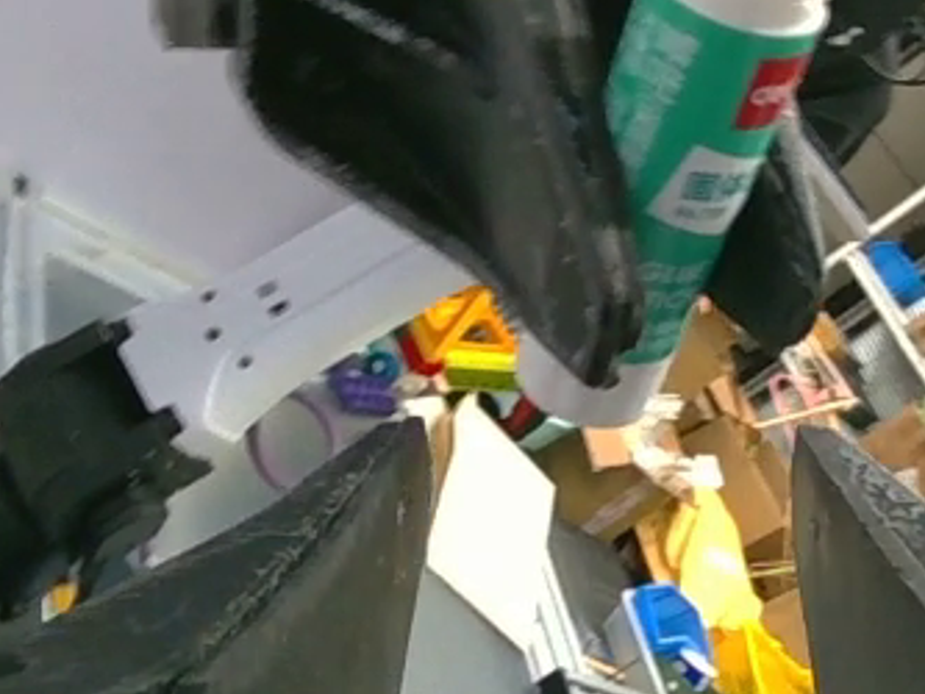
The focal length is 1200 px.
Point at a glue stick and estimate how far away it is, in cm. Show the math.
Pixel: (701, 79)
Edge pixels: (608, 92), (767, 151)
Size in the image = √((767 − 608)² + (151 − 92)²) = 170 px
Actual size ≈ 1.9 cm
Distance from the camera = focal length × actual size / size in the image = 1200 × 1.9 / 170 = 13.4 cm
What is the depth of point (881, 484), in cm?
11.8
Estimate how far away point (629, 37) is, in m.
0.129
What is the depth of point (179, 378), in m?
0.505
